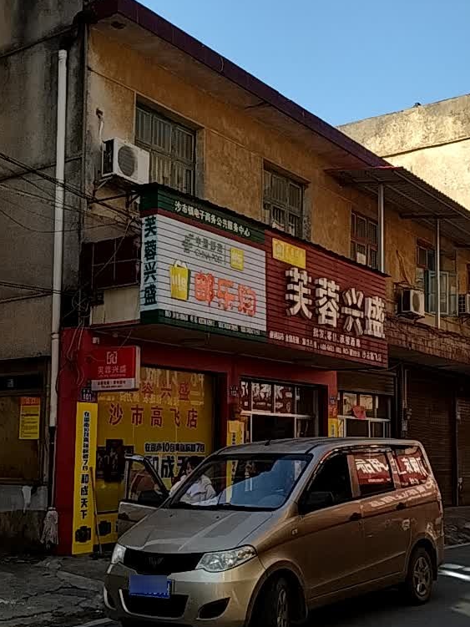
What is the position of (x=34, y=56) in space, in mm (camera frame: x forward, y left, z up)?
(14504, 3237, 4145)

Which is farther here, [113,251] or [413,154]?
[413,154]

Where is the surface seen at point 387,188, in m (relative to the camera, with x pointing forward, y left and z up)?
(20.50, -3.51, 2.87)

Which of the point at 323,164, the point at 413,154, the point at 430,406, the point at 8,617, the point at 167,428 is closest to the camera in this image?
the point at 8,617

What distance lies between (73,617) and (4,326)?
20.5 feet

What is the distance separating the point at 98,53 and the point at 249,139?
13.5ft

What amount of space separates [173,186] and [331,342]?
4110mm

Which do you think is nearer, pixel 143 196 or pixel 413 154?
pixel 143 196

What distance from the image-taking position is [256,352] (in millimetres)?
16406

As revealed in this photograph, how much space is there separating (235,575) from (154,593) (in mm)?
709

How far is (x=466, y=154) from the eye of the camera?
3258 cm

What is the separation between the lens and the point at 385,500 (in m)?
9.06

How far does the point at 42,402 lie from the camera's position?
1331cm

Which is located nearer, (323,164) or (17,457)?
(17,457)

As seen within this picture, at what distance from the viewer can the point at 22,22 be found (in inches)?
584

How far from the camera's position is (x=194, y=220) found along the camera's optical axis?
43.6 feet

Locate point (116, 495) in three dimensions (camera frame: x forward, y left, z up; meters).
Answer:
(13.80, 1.87, -2.87)

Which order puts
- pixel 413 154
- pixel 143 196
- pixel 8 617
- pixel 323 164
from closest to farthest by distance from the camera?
pixel 8 617, pixel 143 196, pixel 323 164, pixel 413 154

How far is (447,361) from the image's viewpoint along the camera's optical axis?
902 inches

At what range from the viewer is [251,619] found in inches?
275

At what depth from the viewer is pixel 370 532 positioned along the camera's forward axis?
861cm

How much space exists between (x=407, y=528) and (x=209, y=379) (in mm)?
7305

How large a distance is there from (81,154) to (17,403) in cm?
397
